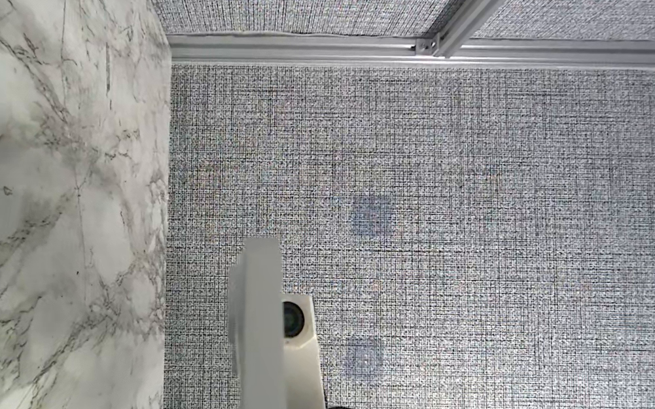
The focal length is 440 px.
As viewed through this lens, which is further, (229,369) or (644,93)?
(644,93)

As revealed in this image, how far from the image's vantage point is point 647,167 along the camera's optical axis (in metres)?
0.89

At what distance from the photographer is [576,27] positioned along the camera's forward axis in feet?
2.66

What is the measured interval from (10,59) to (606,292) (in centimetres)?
93.0

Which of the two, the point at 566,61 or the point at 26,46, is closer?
the point at 26,46

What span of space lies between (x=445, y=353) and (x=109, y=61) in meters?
0.68

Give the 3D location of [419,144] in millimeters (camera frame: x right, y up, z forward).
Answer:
(154, 95, 824)

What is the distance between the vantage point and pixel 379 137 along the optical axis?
814 millimetres

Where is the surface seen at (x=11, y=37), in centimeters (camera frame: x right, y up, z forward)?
(-18.5, 9.2, 23.5)

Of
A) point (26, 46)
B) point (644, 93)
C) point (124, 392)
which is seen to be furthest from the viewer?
point (644, 93)

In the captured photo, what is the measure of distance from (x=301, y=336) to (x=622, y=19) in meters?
0.78

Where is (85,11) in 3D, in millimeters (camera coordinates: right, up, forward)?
(-202, 150, 346)

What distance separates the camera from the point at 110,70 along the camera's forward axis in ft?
1.32

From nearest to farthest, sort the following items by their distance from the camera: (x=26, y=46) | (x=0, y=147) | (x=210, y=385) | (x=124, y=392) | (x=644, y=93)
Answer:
(x=0, y=147) → (x=26, y=46) → (x=124, y=392) → (x=210, y=385) → (x=644, y=93)

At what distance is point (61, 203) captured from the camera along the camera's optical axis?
11.66 inches

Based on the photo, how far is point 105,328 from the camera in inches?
15.21

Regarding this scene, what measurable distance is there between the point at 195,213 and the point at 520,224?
0.57 metres

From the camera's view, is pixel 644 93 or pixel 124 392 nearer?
pixel 124 392

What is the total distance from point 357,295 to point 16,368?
1.956ft

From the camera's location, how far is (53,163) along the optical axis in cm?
28.5

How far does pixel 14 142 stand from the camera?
9.30 inches

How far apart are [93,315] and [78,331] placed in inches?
1.28

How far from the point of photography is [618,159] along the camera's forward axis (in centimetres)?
88.1
